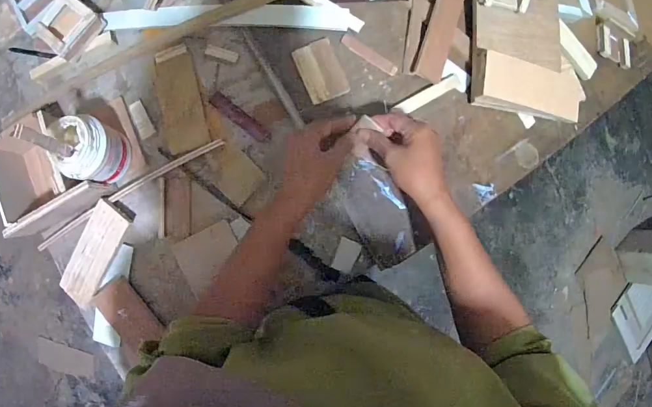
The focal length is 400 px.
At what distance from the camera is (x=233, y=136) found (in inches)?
21.41

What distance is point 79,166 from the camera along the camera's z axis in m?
0.39

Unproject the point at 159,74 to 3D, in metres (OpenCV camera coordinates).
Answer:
(-0.246, -0.190, 0.533)

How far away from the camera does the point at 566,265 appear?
1.61 m

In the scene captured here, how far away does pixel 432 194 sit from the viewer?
1.335 feet

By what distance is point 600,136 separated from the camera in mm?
1647

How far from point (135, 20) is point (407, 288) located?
1307 millimetres

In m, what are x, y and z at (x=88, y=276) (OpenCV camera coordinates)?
(-0.343, 0.109, 0.499)

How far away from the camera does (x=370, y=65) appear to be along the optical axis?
0.54m

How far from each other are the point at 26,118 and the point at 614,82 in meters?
1.06

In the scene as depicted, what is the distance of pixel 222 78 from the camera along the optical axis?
55.0cm

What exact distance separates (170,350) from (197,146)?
294 mm

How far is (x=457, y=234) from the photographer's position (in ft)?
1.30

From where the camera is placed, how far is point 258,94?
1.779ft

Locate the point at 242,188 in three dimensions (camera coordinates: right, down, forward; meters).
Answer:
(-0.116, -0.020, 0.544)

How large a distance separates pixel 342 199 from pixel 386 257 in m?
0.10
